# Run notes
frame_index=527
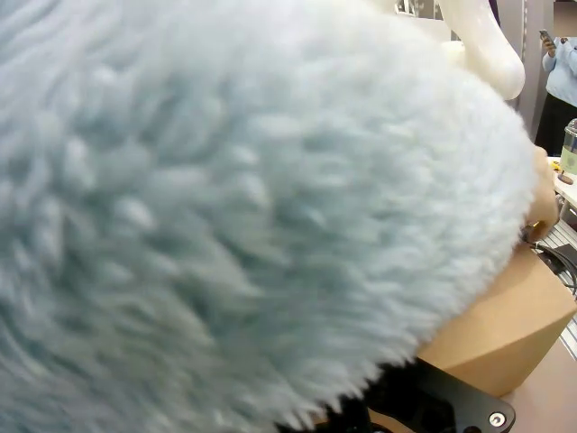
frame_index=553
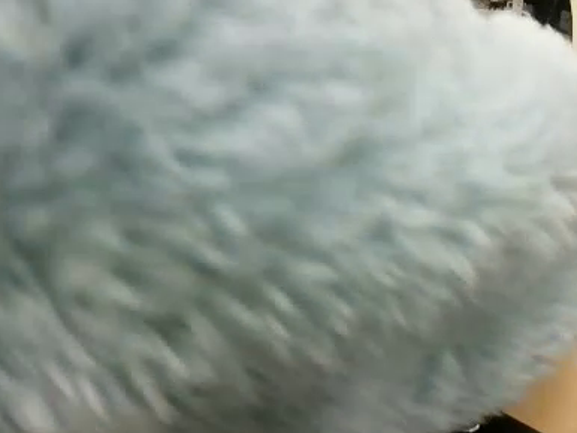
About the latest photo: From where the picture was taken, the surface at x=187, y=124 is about 0.06 m away.
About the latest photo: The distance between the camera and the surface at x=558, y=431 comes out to 0.14 m.
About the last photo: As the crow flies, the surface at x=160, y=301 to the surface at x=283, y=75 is 0.03 m.
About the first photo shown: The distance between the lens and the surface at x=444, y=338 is 0.15 m.
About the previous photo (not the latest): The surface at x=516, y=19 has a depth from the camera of 2.21 m.
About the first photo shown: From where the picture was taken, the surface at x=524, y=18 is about 2.13 m away.
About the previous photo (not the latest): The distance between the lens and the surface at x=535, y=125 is 2.52 m.
